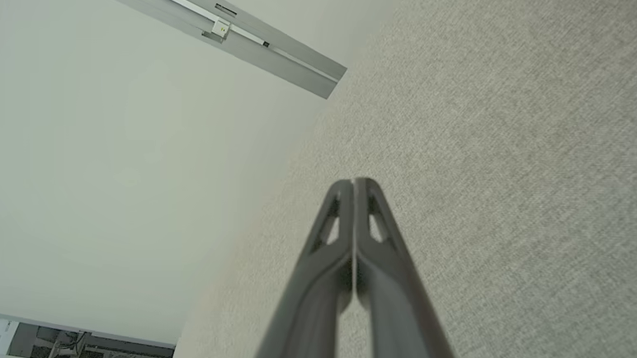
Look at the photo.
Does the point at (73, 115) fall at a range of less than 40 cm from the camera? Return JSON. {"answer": false}
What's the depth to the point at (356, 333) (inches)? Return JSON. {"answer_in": 9.7}
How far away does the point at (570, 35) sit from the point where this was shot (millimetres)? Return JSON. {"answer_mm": 181}
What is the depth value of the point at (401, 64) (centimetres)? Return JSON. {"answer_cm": 31.2}
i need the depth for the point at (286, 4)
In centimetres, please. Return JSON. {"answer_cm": 67.8}
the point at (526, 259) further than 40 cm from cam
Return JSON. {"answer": false}
